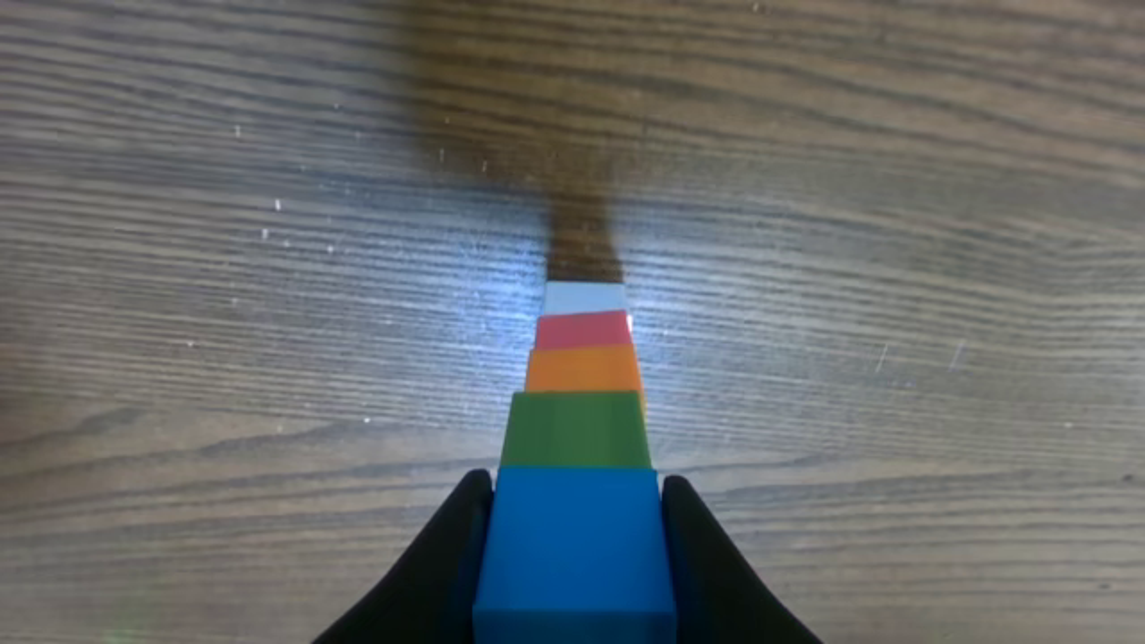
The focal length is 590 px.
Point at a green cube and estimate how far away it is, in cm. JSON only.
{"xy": [575, 430], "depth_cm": 10.5}
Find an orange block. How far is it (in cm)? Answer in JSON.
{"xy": [594, 367], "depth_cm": 13.5}
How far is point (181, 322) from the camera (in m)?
0.20
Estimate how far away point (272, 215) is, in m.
0.18
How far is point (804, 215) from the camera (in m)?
0.18
